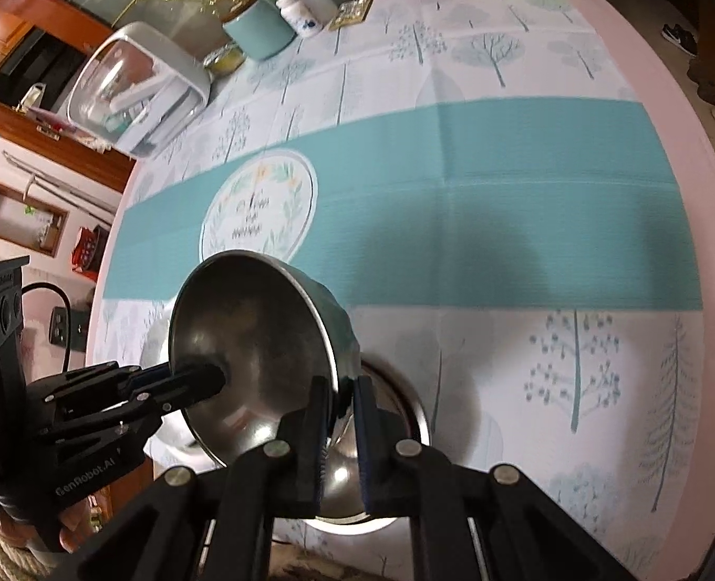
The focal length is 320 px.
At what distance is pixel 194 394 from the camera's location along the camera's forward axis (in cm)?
14.7

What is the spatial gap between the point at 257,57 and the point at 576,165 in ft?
2.006

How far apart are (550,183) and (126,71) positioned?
783mm

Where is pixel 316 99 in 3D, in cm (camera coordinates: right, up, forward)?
(-5.5, 27.6, 40.3)

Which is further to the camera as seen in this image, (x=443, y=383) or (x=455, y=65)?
(x=455, y=65)

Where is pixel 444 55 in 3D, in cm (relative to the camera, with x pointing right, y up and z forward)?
(11.8, 30.9, 32.8)

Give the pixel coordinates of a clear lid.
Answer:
(144, 87)

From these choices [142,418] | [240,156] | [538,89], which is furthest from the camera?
[240,156]

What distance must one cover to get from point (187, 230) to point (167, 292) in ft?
0.341

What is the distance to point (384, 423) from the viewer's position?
0.308 feet

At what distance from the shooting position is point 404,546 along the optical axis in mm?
213

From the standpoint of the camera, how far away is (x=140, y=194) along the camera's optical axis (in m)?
0.609

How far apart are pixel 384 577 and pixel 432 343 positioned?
0.229 m

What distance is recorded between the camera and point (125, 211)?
2.075 ft

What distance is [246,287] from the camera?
0.529 ft

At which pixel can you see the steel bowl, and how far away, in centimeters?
(254, 354), 16.9 centimeters

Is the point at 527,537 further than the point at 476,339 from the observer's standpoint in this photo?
No

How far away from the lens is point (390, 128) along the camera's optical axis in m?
0.332

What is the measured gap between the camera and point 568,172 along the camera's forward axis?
0.235 meters
